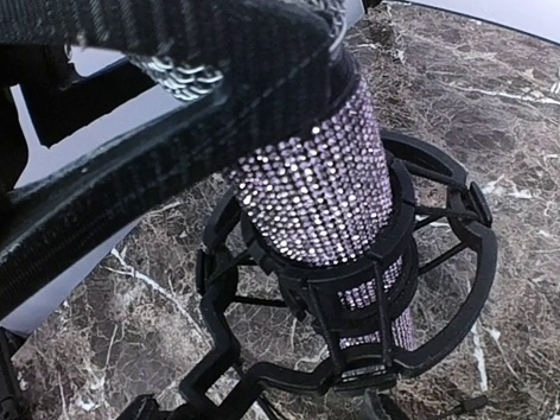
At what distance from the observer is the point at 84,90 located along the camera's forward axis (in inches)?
3.67

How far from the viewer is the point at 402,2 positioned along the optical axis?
520 millimetres

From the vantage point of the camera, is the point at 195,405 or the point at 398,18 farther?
the point at 398,18

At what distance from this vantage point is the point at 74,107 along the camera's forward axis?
94mm

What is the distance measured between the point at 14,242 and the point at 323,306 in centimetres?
8.0

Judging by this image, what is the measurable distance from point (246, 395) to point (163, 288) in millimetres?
286

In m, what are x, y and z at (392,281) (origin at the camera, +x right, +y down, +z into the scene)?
(0.033, 0.021, 0.114)

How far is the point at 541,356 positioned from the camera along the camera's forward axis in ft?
0.76

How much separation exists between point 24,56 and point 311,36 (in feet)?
0.24

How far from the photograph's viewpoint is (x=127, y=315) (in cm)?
36.9

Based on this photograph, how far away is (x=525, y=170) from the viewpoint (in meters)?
0.32

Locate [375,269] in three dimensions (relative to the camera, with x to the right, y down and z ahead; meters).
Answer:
(0.024, 0.015, 0.100)

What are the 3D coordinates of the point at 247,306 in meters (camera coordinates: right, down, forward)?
(-0.027, 0.081, 0.336)

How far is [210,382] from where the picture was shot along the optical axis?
0.372 feet

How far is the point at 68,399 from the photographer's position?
33.4cm

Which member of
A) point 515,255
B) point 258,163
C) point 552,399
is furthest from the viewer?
point 515,255

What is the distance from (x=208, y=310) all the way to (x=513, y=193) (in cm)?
29.1

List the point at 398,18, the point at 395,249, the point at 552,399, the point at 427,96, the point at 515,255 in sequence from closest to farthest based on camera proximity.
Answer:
the point at 395,249 < the point at 552,399 < the point at 515,255 < the point at 427,96 < the point at 398,18

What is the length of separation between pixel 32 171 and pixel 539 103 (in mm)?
528

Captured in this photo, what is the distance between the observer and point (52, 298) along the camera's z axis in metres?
0.45

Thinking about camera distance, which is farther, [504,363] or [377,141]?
[504,363]

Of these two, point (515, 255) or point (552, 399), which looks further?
point (515, 255)

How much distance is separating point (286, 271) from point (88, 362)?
33.8 cm
